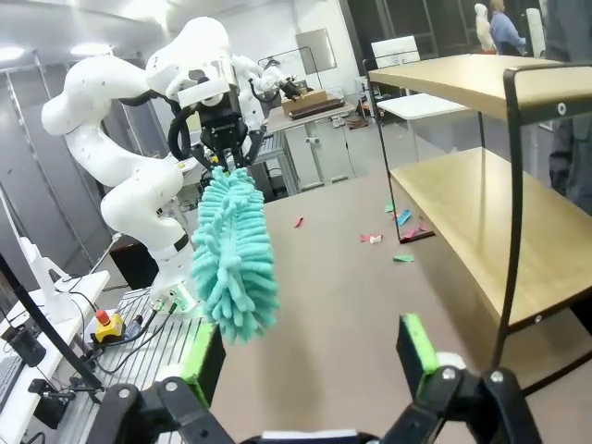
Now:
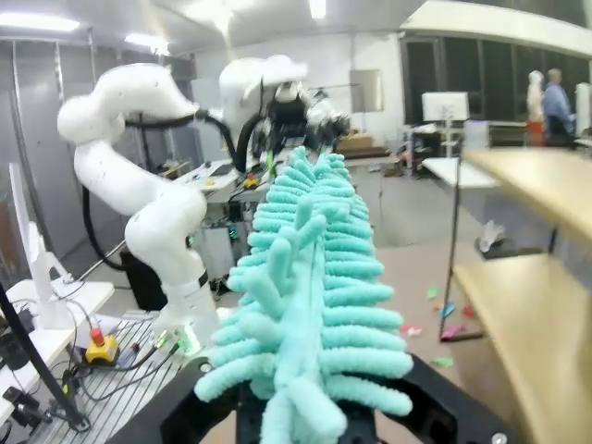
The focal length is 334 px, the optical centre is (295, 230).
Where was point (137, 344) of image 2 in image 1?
[140, 316]
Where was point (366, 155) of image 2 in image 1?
[322, 109]
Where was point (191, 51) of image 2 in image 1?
[136, 49]
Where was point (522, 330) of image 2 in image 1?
[452, 202]
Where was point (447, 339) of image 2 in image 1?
[406, 240]
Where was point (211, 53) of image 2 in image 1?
[157, 46]
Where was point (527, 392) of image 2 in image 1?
[459, 244]
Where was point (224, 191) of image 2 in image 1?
[195, 170]
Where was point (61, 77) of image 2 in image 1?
[18, 103]
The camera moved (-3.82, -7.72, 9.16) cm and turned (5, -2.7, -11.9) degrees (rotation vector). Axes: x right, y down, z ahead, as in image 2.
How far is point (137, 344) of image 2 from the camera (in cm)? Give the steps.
In image 1: (140, 316)
Lens distortion: too large to triangulate
Depth ≈ 82.6 cm
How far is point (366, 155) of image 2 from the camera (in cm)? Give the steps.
In image 1: (322, 109)
Lens distortion: small
With the camera's turn undone = (322, 109) rotated by (-5, 2.7, 11.9) degrees = (358, 150)
Disparity in x = 358 − 366 = -8 px, too small to triangulate
Depth ≈ 216.3 cm
